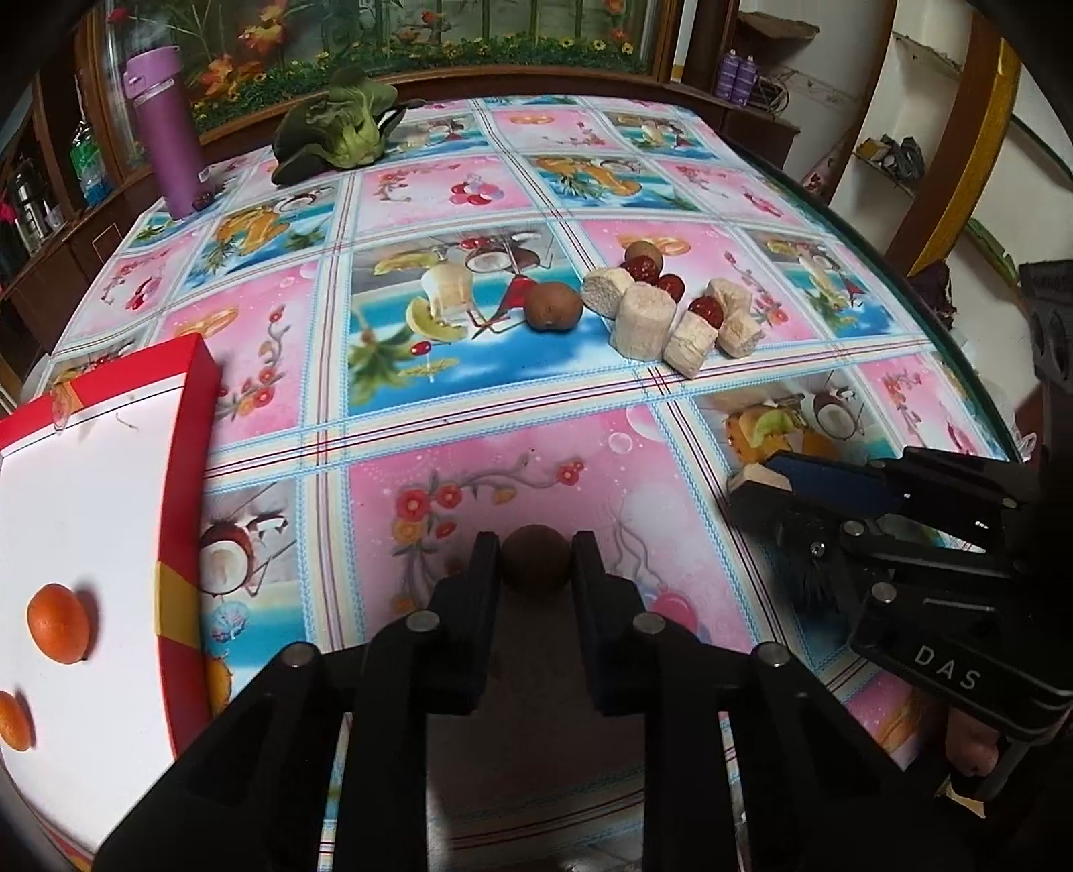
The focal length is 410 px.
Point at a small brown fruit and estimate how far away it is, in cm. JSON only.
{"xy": [553, 304], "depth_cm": 16.5}
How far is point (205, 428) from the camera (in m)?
0.136
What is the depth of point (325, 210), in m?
0.244
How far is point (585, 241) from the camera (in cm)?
22.4
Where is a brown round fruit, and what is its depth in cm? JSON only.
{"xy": [534, 552], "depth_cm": 10.9}
